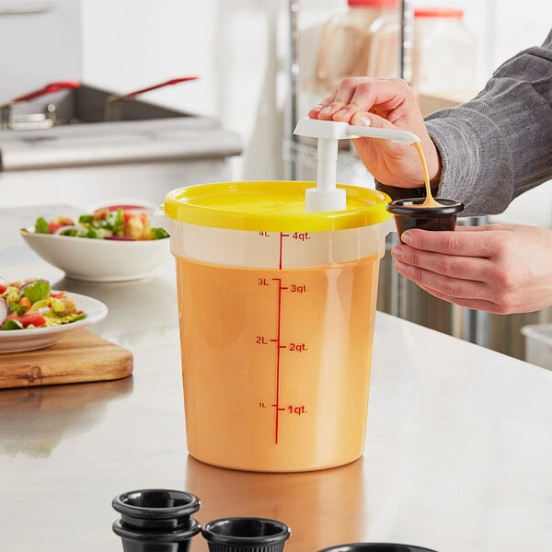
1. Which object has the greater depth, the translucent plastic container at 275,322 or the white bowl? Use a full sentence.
In this photo, of the translucent plastic container at 275,322 and the white bowl, the more distant one is the white bowl.
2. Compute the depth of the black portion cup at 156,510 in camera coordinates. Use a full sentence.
From where the picture was taken, the black portion cup at 156,510 is about 1.18 meters away.
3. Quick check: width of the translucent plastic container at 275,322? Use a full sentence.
The translucent plastic container at 275,322 measures 0.16 meters across.
